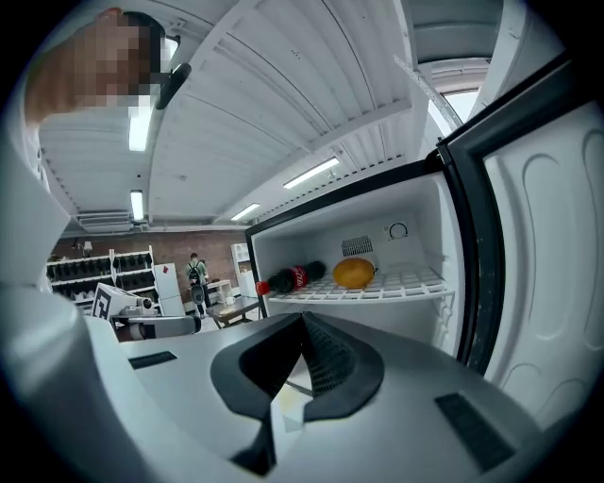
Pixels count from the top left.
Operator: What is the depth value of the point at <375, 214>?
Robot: 31.0 centimeters
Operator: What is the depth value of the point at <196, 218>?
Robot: 354.3 centimeters
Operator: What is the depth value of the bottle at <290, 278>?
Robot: 32.0 centimeters
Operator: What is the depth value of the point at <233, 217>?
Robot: 404.5 centimeters
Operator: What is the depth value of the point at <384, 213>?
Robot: 31.3 centimeters
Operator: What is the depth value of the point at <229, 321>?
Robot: 168.7 centimeters
